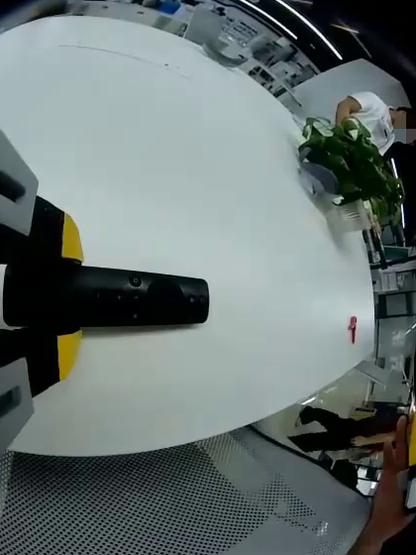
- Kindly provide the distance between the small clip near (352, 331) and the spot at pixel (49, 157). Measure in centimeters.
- 77.1 centimeters
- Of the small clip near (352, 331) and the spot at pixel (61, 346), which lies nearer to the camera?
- the spot at pixel (61, 346)
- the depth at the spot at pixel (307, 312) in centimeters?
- 32.2 centimeters
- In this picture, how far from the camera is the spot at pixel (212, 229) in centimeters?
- 21.5 centimeters
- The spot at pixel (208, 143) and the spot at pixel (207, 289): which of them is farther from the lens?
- the spot at pixel (208, 143)
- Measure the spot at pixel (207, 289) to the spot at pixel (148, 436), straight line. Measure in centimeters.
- 13.3 centimeters
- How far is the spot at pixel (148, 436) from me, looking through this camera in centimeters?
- 13.0 centimeters
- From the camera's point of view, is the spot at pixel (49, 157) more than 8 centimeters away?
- yes
